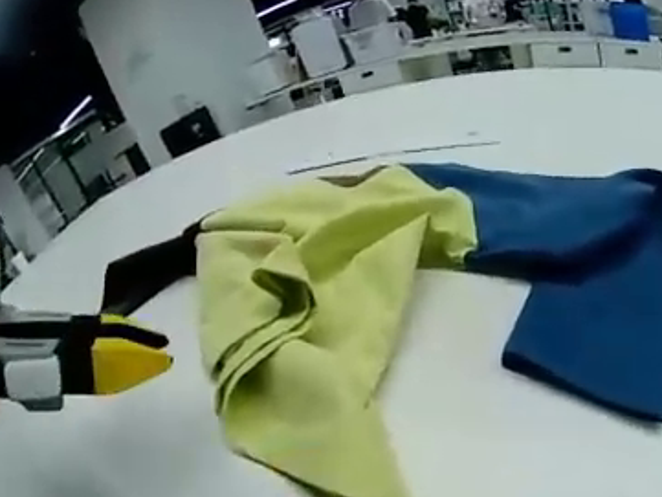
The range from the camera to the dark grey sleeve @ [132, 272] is 15.3 in.
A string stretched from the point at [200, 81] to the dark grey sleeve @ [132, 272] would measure 104.3 in.
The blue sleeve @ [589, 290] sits 7.0 in from the camera.
